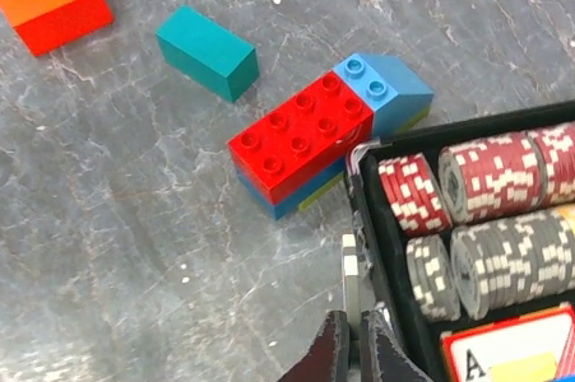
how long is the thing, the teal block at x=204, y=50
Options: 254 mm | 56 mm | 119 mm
56 mm
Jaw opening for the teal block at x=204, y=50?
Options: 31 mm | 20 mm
31 mm
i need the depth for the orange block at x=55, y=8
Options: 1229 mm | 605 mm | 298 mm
298 mm
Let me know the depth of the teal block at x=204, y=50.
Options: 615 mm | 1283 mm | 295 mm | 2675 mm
295 mm
